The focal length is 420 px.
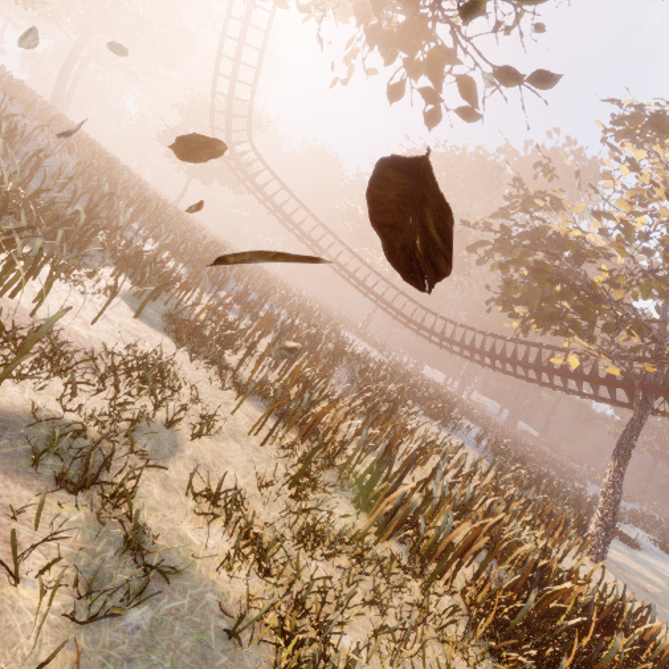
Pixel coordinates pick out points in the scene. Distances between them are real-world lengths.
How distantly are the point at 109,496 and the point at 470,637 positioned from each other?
5.20 meters

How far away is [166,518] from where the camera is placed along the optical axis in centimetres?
420

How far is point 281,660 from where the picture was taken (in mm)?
3497

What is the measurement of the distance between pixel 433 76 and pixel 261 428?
6096 mm

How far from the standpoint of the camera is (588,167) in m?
56.1

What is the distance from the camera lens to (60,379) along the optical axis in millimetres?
4999

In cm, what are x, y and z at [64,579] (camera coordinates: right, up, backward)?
(-186, -168, -301)

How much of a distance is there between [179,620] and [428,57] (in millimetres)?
7081

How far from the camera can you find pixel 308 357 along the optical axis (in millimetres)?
16118

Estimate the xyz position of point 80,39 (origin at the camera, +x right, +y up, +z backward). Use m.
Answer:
(-22.19, 25.84, -35.55)

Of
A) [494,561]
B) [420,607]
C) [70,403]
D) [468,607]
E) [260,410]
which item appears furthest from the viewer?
[494,561]

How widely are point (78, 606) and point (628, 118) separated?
19.2 meters

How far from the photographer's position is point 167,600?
341cm

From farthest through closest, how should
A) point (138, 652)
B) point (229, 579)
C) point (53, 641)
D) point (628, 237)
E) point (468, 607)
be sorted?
point (628, 237)
point (468, 607)
point (229, 579)
point (138, 652)
point (53, 641)

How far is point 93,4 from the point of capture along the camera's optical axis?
3544 centimetres

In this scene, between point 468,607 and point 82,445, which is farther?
point 468,607

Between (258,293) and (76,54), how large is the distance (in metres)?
30.3

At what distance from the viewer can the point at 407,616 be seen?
17.1 ft

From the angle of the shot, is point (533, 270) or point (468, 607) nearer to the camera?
point (468, 607)

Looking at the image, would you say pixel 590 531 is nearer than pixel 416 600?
No

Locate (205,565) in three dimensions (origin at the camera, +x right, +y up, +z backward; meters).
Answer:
(-1.18, -2.10, -4.02)

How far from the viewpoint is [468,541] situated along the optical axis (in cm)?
677

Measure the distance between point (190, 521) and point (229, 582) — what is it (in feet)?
2.45
